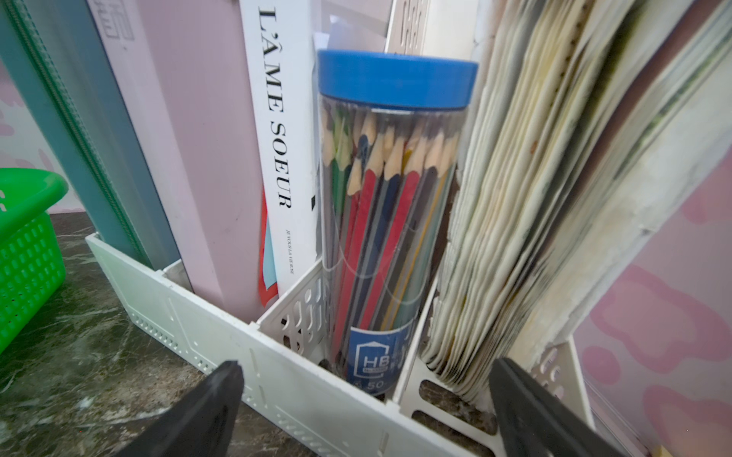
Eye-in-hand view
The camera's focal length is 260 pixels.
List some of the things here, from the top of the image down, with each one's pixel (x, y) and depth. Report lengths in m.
- white book: [277, 34], 0.124 m
- worn paper notebook: [576, 96], 0.098 m
- clear plastic pencil jar: [391, 125], 0.093 m
- wooden pencil: [330, 228], 0.133 m
- white plastic file organizer: [278, 354], 0.128 m

